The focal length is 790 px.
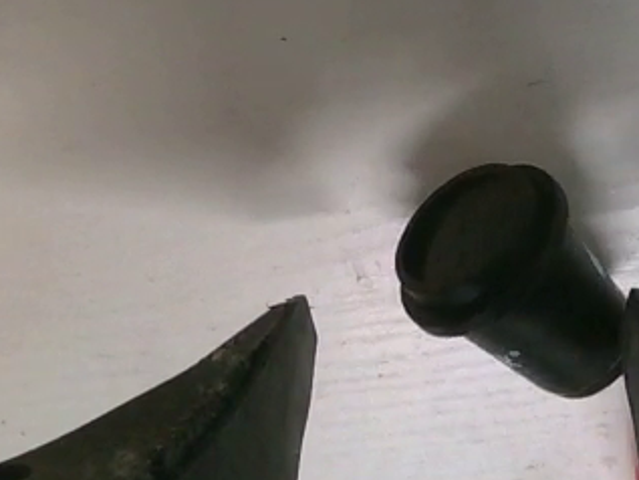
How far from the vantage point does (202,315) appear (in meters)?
0.181

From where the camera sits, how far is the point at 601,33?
13.4cm

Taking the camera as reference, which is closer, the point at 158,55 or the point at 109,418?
the point at 109,418

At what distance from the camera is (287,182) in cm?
16.0

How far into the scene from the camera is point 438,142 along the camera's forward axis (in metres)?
0.150

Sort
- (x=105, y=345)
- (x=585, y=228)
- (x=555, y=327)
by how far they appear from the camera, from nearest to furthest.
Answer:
1. (x=555, y=327)
2. (x=585, y=228)
3. (x=105, y=345)

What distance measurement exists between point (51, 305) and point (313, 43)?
8.8cm

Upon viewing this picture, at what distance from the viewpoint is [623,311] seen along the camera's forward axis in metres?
0.144

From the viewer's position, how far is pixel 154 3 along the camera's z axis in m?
0.147

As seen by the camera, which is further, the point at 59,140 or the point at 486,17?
the point at 59,140

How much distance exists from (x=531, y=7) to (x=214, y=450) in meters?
0.092

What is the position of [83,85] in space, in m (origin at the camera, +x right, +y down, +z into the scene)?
(-0.045, -0.030, 0.158)

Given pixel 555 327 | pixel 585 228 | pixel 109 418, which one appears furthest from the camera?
pixel 585 228

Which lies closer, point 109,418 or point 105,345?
point 109,418

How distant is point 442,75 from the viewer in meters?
0.143

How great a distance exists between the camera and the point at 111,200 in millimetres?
170

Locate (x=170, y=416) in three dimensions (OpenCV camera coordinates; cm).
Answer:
(-1.7, 2.0, 9.6)

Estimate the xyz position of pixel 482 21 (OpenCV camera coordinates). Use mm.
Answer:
(29, -39, 137)

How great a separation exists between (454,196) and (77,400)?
109mm

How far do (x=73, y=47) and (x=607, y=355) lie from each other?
0.380 ft

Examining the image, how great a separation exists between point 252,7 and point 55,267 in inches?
2.98

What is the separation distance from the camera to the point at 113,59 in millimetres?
154

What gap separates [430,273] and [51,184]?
8.4cm
